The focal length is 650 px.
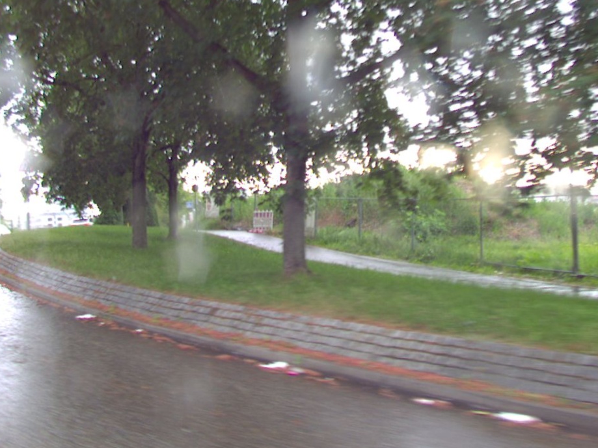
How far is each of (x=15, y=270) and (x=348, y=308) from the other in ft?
32.1

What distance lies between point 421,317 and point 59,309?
658cm

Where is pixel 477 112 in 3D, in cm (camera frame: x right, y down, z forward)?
(235, -143, 875)

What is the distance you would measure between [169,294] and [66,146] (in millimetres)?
11150

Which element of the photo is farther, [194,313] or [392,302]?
[194,313]

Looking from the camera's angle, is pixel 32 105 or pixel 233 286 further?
pixel 32 105

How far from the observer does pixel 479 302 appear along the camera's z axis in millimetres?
7585

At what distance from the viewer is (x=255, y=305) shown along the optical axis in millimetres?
8147

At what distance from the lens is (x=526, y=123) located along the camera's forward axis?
268 inches

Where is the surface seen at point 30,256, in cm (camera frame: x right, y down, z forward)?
(-647, 76, 1522)

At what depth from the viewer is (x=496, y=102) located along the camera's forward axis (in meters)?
8.41

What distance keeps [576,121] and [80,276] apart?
343 inches

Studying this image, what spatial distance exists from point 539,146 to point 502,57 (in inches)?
43.2

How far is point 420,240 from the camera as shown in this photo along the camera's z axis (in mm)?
23477

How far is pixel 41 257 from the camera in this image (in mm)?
14630

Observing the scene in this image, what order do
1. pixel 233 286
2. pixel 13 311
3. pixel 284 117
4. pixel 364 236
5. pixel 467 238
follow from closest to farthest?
pixel 233 286, pixel 13 311, pixel 284 117, pixel 467 238, pixel 364 236

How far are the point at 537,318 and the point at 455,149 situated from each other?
8.12 ft

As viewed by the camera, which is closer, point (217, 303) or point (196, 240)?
point (217, 303)

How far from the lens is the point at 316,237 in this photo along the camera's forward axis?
28.0m

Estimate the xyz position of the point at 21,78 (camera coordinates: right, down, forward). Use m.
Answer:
(-8.38, -4.26, 18.98)

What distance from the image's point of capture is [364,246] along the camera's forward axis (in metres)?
24.4

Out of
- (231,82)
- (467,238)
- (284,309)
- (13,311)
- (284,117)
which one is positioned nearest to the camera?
(284,309)

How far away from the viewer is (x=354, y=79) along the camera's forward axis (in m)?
10.4
